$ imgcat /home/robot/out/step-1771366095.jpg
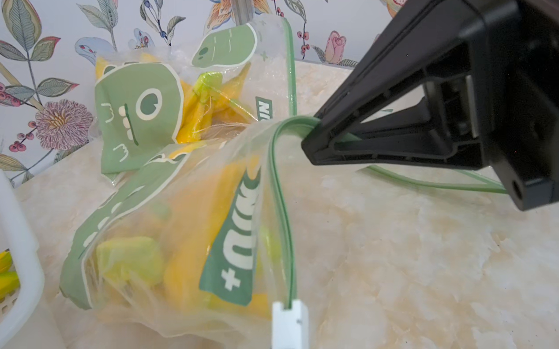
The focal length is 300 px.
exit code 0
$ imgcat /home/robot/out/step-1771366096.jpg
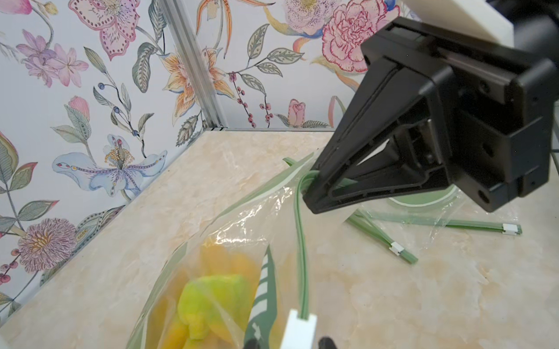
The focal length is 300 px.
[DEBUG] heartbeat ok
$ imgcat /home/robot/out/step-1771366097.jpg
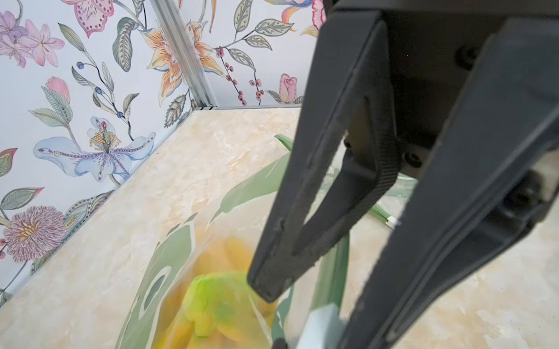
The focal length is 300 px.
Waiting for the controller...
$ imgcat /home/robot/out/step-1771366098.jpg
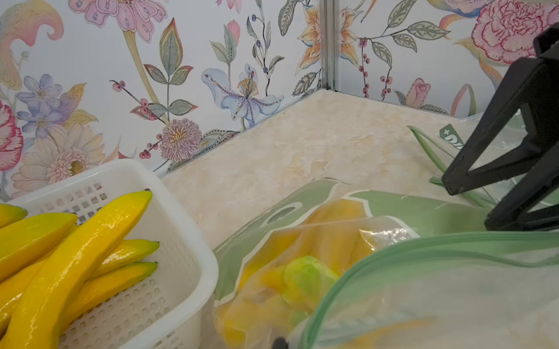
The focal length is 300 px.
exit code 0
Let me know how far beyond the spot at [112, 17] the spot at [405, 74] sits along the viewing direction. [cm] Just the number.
26.2
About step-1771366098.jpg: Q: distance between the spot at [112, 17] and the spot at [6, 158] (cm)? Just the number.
23.4
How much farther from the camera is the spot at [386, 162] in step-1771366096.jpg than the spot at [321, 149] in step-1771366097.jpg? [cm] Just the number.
9.2
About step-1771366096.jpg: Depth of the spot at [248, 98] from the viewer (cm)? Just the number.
78.2
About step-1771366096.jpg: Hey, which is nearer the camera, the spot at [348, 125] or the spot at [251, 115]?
spot at [348, 125]
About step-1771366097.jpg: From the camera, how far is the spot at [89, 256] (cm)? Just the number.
46.5
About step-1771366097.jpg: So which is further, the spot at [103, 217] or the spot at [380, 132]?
spot at [103, 217]
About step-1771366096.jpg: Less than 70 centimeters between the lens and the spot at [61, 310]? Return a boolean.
True
